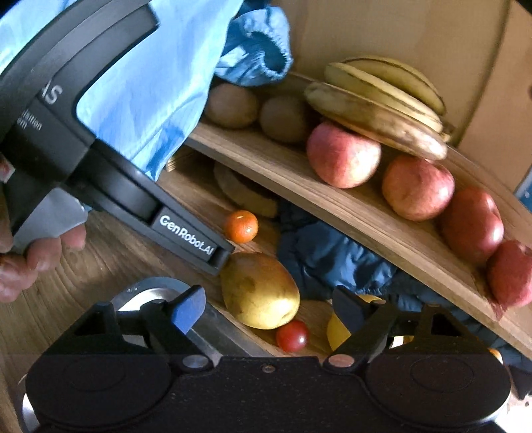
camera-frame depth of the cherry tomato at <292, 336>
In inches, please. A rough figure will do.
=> It's roughly 7 in from the lens.
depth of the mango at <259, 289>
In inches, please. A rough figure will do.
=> It's roughly 6 in from the lens.
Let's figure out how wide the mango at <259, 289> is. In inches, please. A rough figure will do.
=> roughly 2 in
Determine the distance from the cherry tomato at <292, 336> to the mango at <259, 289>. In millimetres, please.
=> I get 45 mm.
